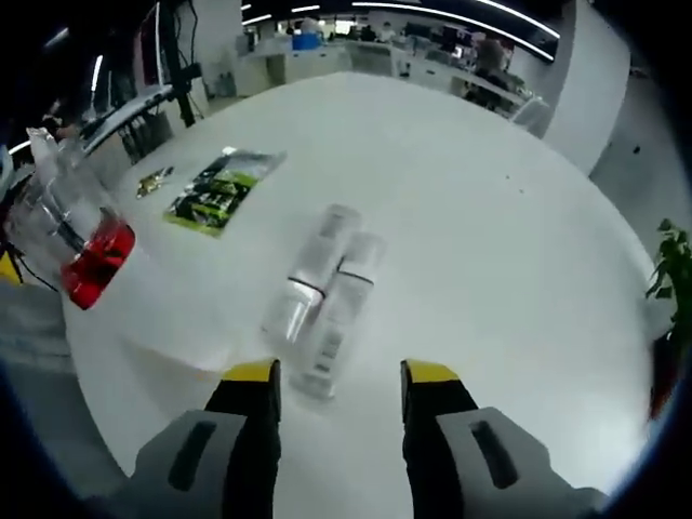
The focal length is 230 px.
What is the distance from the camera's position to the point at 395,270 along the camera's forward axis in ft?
0.630

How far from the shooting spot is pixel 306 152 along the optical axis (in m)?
0.297

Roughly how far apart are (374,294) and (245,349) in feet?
0.355

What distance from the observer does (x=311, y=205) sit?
23.4 cm

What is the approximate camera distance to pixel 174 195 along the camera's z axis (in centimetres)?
25.2

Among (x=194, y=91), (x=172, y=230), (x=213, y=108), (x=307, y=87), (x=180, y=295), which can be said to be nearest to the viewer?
(x=180, y=295)

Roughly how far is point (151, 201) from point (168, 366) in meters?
0.254

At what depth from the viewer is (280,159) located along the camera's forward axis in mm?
286

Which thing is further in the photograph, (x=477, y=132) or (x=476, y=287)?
(x=477, y=132)

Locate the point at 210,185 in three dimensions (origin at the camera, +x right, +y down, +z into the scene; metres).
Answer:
(-0.173, -0.099, 0.255)

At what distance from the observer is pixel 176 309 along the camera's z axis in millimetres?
164

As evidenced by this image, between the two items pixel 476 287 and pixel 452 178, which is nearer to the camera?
pixel 476 287

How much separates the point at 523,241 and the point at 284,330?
0.283 meters

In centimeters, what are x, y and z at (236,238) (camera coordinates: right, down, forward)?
(-10.4, -2.2, 20.8)

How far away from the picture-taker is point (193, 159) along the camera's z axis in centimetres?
30.5

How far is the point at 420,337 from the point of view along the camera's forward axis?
0.523ft

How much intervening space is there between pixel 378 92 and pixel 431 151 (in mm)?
371
